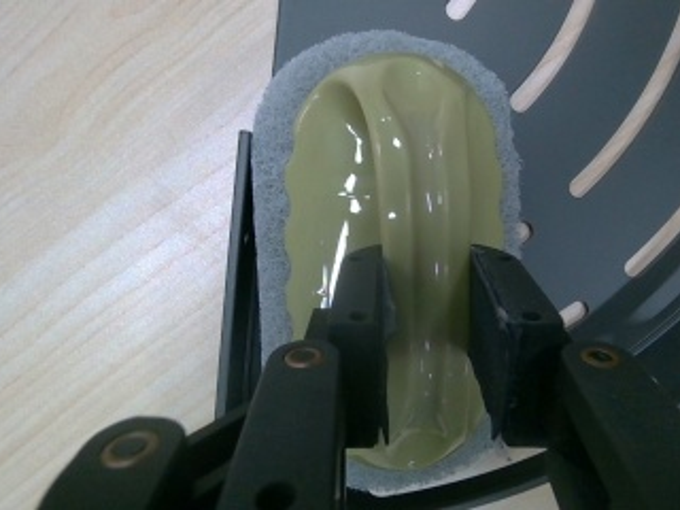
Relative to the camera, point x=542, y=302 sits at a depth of 7.8 centimetres.
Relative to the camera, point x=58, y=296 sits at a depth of 18.2 centimetres.
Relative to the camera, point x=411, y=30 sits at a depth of 16.7 centimetres.
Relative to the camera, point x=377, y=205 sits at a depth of 10.1 centimetres.
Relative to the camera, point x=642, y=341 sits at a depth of 17.7 centimetres.
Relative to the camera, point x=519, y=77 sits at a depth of 16.8 centimetres.
